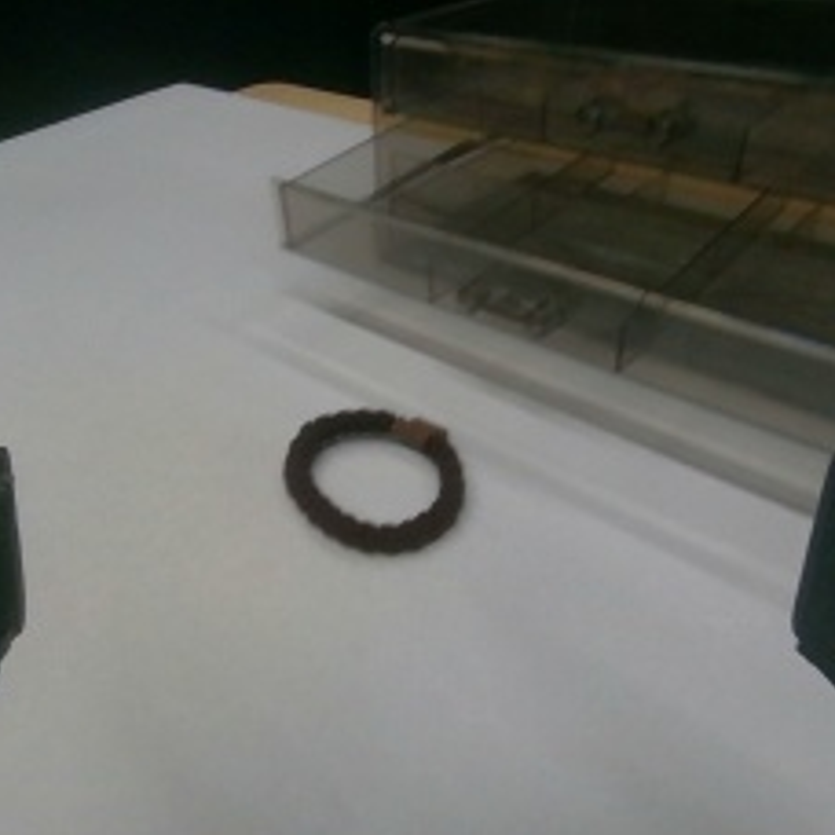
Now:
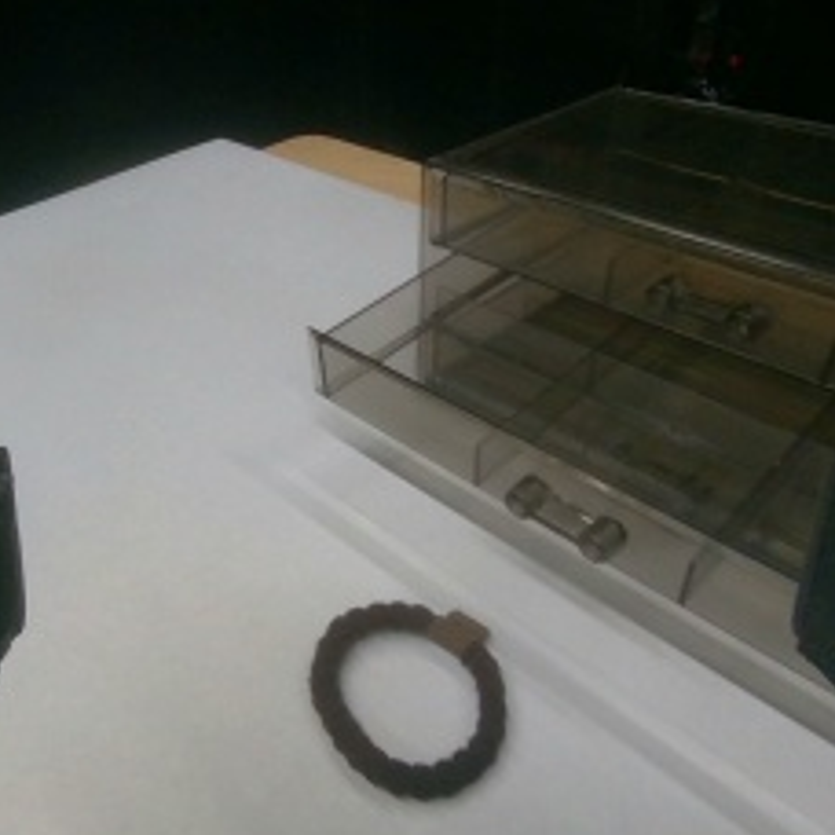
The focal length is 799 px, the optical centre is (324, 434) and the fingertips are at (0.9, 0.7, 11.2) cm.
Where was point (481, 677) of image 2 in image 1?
[440, 460]
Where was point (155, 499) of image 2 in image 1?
[135, 358]
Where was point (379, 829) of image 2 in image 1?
[349, 580]
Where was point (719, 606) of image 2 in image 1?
[657, 367]
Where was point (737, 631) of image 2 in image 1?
[669, 384]
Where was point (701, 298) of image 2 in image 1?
[625, 113]
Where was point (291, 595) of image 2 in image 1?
[264, 417]
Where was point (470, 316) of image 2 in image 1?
[429, 185]
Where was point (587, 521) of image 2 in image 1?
[531, 305]
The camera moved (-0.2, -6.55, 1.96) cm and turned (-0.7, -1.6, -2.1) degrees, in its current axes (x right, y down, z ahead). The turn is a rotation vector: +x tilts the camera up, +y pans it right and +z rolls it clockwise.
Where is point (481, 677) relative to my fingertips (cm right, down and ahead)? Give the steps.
Same point in image 1: (440, 460)
Lens distortion: small
Corrected for the turn = (440, 460) rotated by (0.7, 1.6, 2.1) degrees = (462, 455)
Disparity in y = 455 − 677 = -222 px
Pixels from centre = 455 − 434 = 21 px
Depth = (focal length × move down − pixels from centre × move ahead) / disparity = (799 × (-6.55) − 21 × 1.96) / (-222) = (-5233.45 − 41.16) / (-222) = -5274.61 / (-222) = 23.8 cm
Right of the camera = (x − centre x) × depth / focal length = (481 − 324) × 23.8 / 799 = 4.7 cm
Down from the camera = (y − centre y) × depth / focal length = (677 − 434) × 23.8 / 799 = 7.2 cm
Offset = (right, down, depth) − fingertips = (4.7, 7.2, 23.8) − (0.9, 0.7, 11.2) = (3.8, 6.5, 12.6) cm
Would the fingertips close on that exact spot? no
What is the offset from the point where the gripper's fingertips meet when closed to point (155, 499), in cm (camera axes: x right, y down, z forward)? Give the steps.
Same point in image 1: (135, 358)
Lens distortion: small
Corrected for the turn = (135, 358) rotated by (0.7, 1.6, 2.1) degrees = (161, 342)
Disparity in y = 342 − 499 = -157 px
Pixels from centre = 342 − 434 = -92 px
Depth = (focal length × move down − pixels from centre × move ahead) / disparity = (799 × (-6.55) − (-92) × 1.96) / (-157) = (-5233.45 − (-180.32)) / (-157) = -5053.13 / (-157) = 32.2 cm
Right of the camera = (x − centre x) × depth / focal length = (155 − 324) × 32.2 / 799 = -6.8 cm
Down from the camera = (y − centre y) × depth / focal length = (499 − 434) × 32.2 / 799 = 2.6 cm
Offset = (right, down, depth) − fingertips = (-6.8, 2.6, 32.2) − (0.9, 0.7, 11.2) = (-7.7, 1.9, 21.0) cm
Would the fingertips close on that exact spot? no
